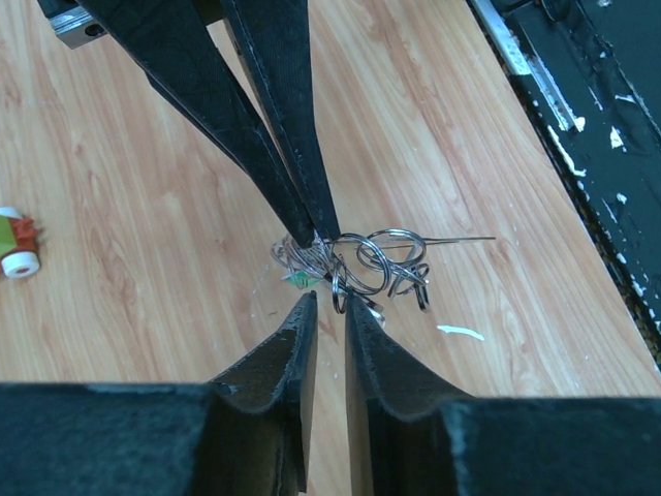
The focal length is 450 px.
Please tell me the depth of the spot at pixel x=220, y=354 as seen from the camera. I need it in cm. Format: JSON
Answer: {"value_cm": 37}
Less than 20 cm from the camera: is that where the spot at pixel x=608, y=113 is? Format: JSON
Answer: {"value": false}
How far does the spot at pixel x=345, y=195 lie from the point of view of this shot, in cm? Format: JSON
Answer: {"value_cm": 36}
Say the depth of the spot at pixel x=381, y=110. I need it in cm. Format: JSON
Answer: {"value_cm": 36}
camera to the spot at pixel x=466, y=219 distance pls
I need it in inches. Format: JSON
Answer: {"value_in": 13}
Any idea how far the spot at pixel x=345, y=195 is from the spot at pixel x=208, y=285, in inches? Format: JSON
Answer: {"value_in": 5}
